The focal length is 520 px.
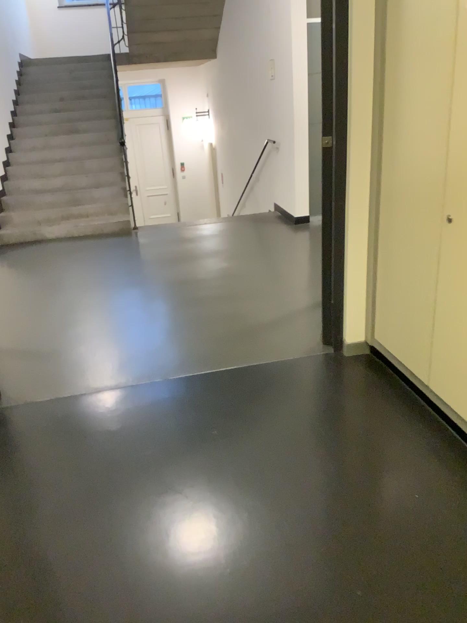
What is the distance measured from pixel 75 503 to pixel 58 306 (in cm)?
235

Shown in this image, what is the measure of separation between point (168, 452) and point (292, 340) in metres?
1.25

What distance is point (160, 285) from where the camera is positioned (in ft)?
14.7

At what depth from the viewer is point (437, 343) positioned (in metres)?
2.24

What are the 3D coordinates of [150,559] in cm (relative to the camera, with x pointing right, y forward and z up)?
(-28, 178, -87)

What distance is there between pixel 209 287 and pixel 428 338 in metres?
2.28

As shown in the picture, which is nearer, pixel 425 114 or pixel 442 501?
pixel 442 501

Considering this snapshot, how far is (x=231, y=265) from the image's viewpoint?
480 centimetres

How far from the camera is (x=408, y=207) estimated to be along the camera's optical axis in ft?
7.56

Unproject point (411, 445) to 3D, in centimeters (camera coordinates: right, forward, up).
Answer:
(77, 223, -60)

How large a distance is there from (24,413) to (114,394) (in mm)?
468

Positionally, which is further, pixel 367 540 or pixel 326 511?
pixel 326 511

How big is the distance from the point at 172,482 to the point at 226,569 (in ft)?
1.62

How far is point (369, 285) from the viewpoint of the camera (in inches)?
112

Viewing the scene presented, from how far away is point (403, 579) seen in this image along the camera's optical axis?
1.63 m

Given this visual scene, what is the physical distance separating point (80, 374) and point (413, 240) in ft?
6.55

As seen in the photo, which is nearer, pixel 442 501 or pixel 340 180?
pixel 442 501

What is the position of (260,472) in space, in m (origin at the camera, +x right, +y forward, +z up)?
(0.12, 2.15, -0.69)

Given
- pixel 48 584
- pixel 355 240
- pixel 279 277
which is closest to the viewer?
pixel 48 584

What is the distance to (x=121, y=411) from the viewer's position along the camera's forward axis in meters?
2.67

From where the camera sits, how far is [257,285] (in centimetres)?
427

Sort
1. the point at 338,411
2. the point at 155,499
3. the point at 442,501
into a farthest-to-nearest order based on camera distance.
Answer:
1. the point at 338,411
2. the point at 155,499
3. the point at 442,501

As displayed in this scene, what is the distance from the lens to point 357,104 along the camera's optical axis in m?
2.50
